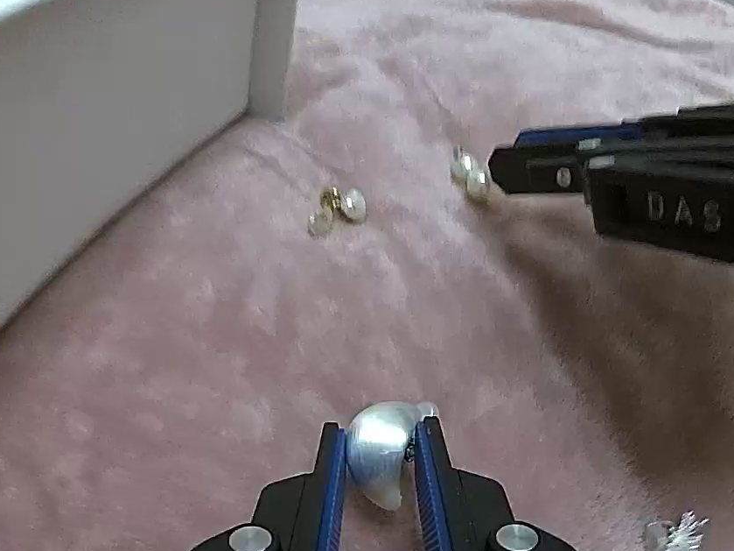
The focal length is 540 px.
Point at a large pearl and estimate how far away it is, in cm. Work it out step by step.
Pixel: (377, 436)
Edge pixels: (347, 432), (405, 456)
Apparent size = √((405 - 347)² + (456 - 432)²) = 63 px
Real size ≈ 1.4 cm
Depth = focal length × real size / apparent size = 540 × 1.4 / 63 = 12.0 cm
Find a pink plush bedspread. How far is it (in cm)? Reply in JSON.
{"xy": [625, 385], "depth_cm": 16.3}
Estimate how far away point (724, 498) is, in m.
0.140
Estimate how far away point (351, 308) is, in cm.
16.8
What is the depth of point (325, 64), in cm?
26.0
